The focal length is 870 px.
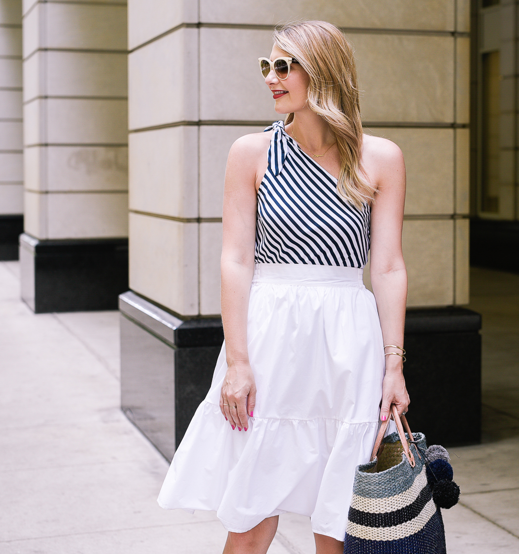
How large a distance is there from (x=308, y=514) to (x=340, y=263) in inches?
28.9

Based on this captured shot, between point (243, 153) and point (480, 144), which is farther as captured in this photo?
point (480, 144)

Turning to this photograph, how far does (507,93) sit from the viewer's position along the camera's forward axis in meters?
17.5

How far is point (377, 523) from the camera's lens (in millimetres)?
2166

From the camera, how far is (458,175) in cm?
525

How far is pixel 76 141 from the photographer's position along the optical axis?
10.8 m

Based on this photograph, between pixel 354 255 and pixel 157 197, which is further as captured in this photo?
pixel 157 197

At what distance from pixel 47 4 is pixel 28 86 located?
4.48 feet

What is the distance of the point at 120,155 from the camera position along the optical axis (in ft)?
35.9

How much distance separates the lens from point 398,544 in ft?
7.10

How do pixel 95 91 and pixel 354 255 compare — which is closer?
pixel 354 255

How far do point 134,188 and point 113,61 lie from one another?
17.4 feet

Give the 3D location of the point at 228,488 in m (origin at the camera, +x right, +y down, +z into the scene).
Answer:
(-0.09, 0.60, 2.47)

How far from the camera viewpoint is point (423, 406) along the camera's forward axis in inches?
204

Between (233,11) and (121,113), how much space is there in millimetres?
6168

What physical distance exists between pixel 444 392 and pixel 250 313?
2981mm

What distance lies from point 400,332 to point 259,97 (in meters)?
2.70

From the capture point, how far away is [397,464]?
2.35 meters

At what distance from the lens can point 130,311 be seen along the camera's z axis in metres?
5.84

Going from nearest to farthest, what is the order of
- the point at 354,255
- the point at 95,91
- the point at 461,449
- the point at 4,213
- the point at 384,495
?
the point at 384,495 → the point at 354,255 → the point at 461,449 → the point at 95,91 → the point at 4,213

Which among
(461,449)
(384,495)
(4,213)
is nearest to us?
(384,495)

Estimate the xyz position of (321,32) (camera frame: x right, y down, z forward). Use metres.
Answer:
(0.17, -0.67, 2.40)

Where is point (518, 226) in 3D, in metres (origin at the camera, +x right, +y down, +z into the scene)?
(4.98, -0.98, 16.80)
